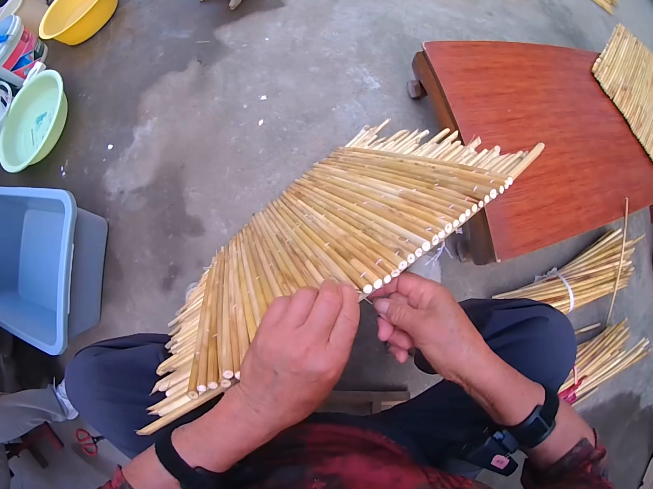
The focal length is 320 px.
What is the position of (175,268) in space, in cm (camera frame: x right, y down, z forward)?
(-36.8, 5.9, 72.6)

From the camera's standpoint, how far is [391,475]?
22.3 cm

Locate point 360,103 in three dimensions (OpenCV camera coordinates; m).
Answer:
(0.089, -0.348, 0.742)

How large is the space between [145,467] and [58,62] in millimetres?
1358

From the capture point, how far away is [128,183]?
0.739 metres

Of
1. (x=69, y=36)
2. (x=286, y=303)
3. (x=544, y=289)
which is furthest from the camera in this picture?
(x=69, y=36)

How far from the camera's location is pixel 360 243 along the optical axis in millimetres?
338

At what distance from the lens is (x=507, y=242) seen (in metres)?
0.519

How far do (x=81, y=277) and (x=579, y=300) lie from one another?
121.6 centimetres

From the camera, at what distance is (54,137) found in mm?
705

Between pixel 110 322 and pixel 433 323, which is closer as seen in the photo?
pixel 433 323

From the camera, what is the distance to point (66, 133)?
752mm

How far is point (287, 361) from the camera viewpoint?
219mm

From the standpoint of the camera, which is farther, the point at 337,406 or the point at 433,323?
the point at 337,406

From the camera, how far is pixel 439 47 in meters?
0.545

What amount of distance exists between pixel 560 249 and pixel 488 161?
592 mm

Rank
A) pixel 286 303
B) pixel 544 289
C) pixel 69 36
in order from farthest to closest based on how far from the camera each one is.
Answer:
pixel 69 36
pixel 544 289
pixel 286 303

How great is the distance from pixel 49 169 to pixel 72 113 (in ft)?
0.671

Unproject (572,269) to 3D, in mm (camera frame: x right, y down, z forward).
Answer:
(628, 60, 641)

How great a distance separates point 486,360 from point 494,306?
0.577ft

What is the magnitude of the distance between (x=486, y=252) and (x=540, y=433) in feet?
1.265

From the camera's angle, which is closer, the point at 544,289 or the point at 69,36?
the point at 544,289

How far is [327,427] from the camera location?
1.097 feet
